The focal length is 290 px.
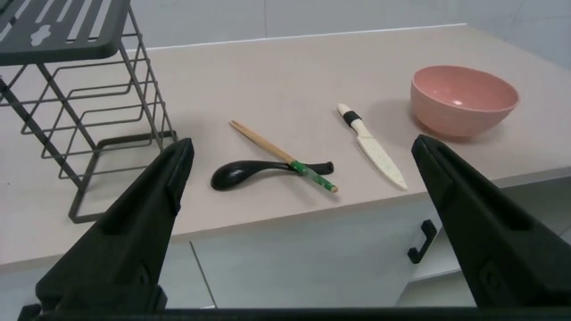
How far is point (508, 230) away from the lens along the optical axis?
0.258ft

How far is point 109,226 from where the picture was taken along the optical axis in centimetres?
8.0

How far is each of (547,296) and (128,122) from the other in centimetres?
53.4

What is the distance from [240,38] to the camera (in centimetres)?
77.5

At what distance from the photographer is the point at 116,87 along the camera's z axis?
579mm

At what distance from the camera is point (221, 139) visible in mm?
456

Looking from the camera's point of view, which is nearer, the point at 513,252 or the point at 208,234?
the point at 513,252

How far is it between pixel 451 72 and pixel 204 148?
0.43 m

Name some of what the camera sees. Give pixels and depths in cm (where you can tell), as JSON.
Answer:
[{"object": "pink bowl", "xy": [464, 98], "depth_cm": 48.9}, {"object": "dark wire rack", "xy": [77, 89]}, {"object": "black spoon", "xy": [236, 173], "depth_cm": 36.9}, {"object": "white knife", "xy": [372, 156], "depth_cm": 41.1}, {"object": "dark handle", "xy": [424, 242], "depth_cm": 47.5}]

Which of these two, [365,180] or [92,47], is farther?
[365,180]

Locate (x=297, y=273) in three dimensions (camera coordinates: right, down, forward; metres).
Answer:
(0.022, 0.179, 0.477)

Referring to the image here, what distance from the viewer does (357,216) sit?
40.0 centimetres

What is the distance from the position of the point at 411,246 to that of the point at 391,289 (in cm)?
18.3

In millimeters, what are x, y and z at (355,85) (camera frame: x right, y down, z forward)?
(144, -161, 587)

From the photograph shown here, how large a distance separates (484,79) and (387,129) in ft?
0.58

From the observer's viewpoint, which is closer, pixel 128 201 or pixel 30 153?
pixel 128 201

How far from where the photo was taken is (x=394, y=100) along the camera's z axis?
540 mm

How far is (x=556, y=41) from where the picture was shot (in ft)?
3.35
